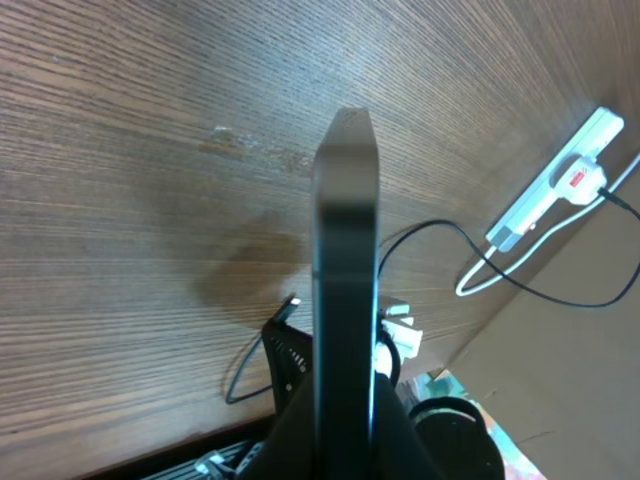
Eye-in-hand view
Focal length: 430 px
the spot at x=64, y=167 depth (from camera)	19.6 cm
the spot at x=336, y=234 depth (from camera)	5.8 cm
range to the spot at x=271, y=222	29.6 cm
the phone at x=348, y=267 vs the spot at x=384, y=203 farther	the spot at x=384, y=203
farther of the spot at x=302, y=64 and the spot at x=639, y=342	the spot at x=639, y=342
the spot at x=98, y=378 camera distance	30.7 cm
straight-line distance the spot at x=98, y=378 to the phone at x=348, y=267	30.8 cm
